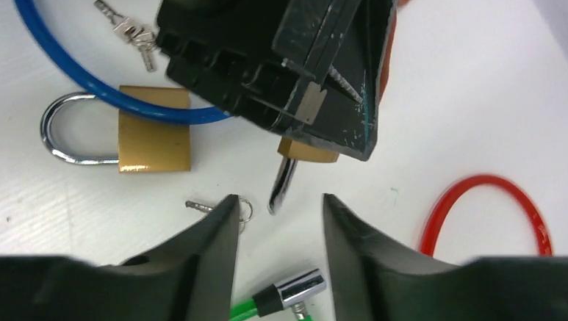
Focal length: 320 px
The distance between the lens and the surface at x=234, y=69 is 84 millimetres.
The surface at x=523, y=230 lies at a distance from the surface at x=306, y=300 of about 287 millimetres.
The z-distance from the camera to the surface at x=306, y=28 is 74 millimetres.
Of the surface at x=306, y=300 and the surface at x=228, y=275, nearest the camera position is the surface at x=228, y=275.
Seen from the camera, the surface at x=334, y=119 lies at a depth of 124 millimetres.
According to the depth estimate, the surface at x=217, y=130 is 268 millimetres from the camera.
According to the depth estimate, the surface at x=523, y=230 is 371 millimetres from the camera.
